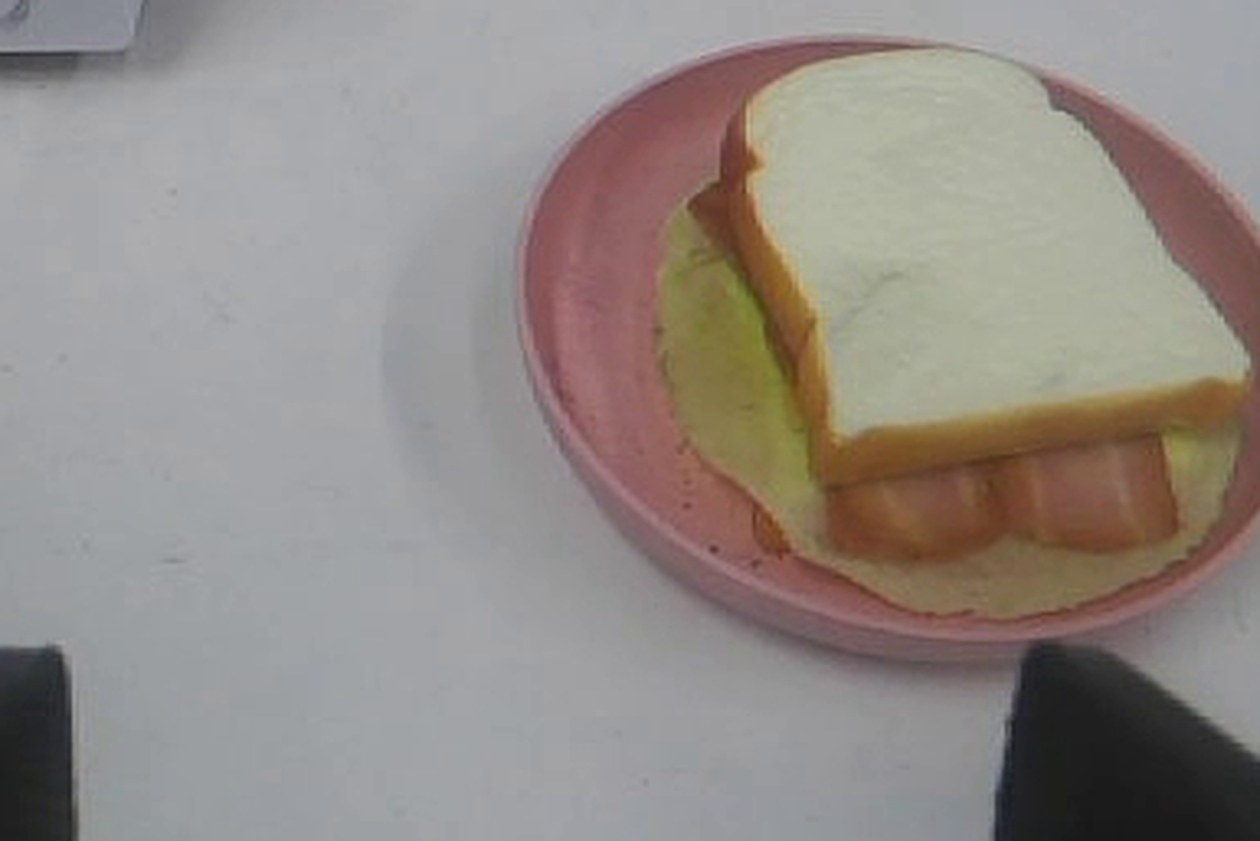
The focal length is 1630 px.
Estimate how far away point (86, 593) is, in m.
0.406
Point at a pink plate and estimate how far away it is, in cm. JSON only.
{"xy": [590, 240], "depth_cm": 46.8}
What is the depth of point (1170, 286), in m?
0.412
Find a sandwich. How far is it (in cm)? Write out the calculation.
Pixel: (940, 345)
Edge pixels: (757, 96), (1106, 591)
Size in the image = √((1106 - 757)² + (591 - 96)²) = 606 px
True size ≈ 15.9 cm
Distance from the camera = focal length · true size / size in the image = 1630 · 15.9 / 606 = 42.8 cm
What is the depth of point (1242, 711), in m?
0.394
